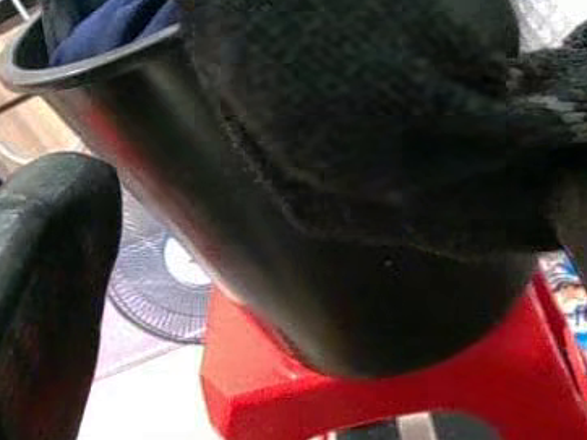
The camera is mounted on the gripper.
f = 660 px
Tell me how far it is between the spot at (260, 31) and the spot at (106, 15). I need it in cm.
~23.9 cm
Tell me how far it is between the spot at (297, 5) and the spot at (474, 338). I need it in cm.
~35.9 cm
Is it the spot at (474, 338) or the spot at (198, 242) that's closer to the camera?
The spot at (198, 242)
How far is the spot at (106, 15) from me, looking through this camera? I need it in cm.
~28.2 cm
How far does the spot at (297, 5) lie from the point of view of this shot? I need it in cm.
~6.6 cm
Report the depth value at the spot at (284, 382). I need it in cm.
~50.3 cm
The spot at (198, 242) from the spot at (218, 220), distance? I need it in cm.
~2.8 cm
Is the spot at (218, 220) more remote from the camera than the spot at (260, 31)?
Yes
